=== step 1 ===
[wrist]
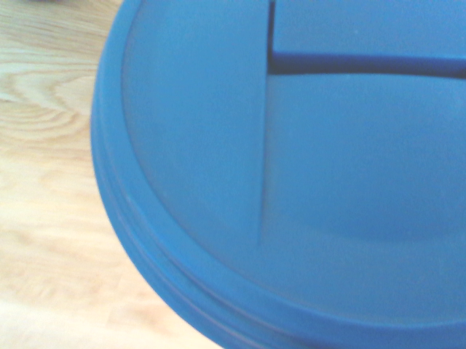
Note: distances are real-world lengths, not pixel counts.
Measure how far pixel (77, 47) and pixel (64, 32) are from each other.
2.3 centimetres
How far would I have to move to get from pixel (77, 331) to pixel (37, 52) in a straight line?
25.4 centimetres
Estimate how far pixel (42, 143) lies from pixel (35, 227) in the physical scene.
7.4 centimetres
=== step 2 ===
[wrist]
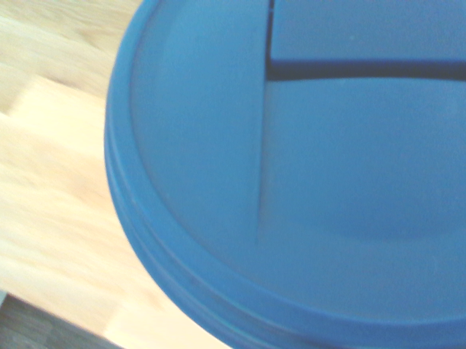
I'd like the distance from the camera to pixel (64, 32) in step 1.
42.1 centimetres
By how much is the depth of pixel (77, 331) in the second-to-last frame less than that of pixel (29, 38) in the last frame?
17.0 centimetres
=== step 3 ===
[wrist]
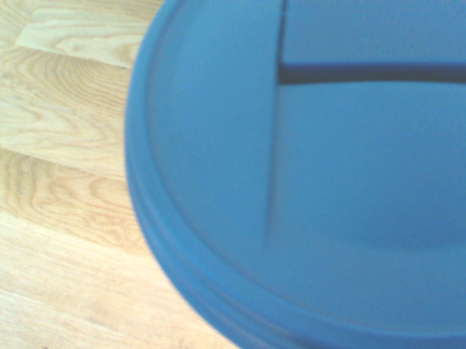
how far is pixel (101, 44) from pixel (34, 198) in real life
15.9 centimetres
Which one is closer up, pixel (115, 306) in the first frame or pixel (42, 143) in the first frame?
pixel (115, 306) in the first frame
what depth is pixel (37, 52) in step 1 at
41.0 centimetres
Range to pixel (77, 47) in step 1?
41.4 centimetres
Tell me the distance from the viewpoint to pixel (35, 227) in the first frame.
33.7 centimetres
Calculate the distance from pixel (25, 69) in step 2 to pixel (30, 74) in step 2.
1.0 centimetres
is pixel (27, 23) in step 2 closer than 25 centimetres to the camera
no
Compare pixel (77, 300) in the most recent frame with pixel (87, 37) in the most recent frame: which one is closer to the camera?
pixel (77, 300) in the most recent frame
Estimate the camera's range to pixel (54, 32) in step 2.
47.7 centimetres
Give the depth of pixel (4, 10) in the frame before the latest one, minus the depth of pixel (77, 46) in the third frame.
7.4 centimetres
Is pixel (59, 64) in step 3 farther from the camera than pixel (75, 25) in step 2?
no
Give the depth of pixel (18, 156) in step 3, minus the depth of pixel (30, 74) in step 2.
-8.5 centimetres
